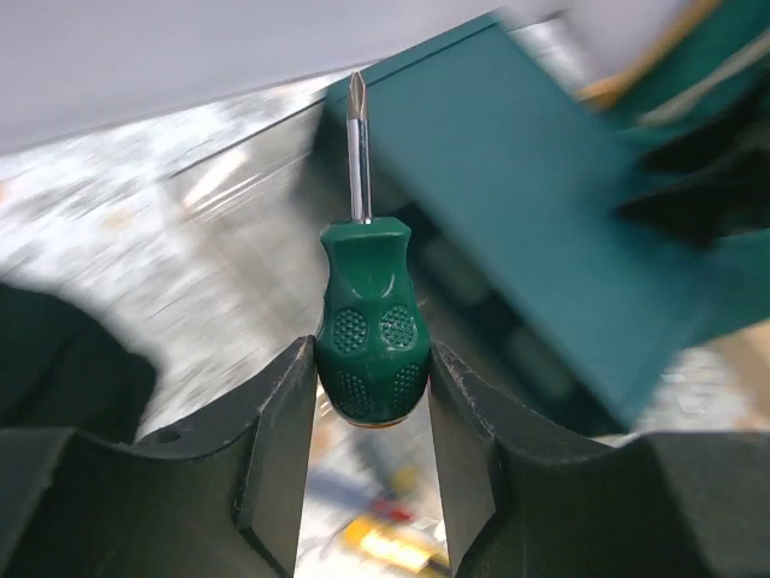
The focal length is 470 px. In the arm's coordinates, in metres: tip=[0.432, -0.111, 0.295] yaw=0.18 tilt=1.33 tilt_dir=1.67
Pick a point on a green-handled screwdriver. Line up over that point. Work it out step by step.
Green-handled screwdriver: pixel (373, 343)
Where the gripper would land: (371, 350)
Error right in the image: about -0.006 m
Error up in the image: about -0.006 m
Image right, in the arm's axes = (cos(yaw), sin(yaw)) = (cos(0.18), sin(0.18)) = (0.984, 0.179)
Image up, in the arm's axes = (-sin(yaw), cos(yaw)) = (-0.179, 0.984)
Move = error right * image right + error up * image up = -0.006 * (0.984, 0.179) + (-0.006) * (-0.179, 0.984) = (-0.005, -0.007) m
Goal = tip + move = (0.432, -0.111) + (-0.005, -0.007) = (0.427, -0.118) m
Length of the move = sqrt((-0.005)^2 + (-0.007)^2) = 0.009 m
Lined up to begin with (within 0.02 m)? 0.009 < 0.02, so yes
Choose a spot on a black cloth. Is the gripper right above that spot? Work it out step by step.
Black cloth: pixel (67, 376)
Where the gripper would land: (371, 350)
Error right in the image: about -0.152 m
Error up in the image: about 0.040 m (measured parallel to the ground, though from here the point appears below the landing spot)
Image right, in the arm's axes = (cos(yaw), sin(yaw)) = (cos(0.18), sin(0.18)) = (0.984, 0.179)
Image up, in the arm's axes = (-sin(yaw), cos(yaw)) = (-0.179, 0.984)
Move = error right * image right + error up * image up = -0.152 * (0.984, 0.179) + 0.040 * (-0.179, 0.984) = (-0.157, 0.012) m
Goal = tip + move = (0.432, -0.111) + (-0.157, 0.012) = (0.275, -0.099) m
Length of the move = sqrt((-0.157)^2 + 0.012^2) = 0.157 m
Lined up (within 0.02 m)? 0.157 >= 0.02, so no
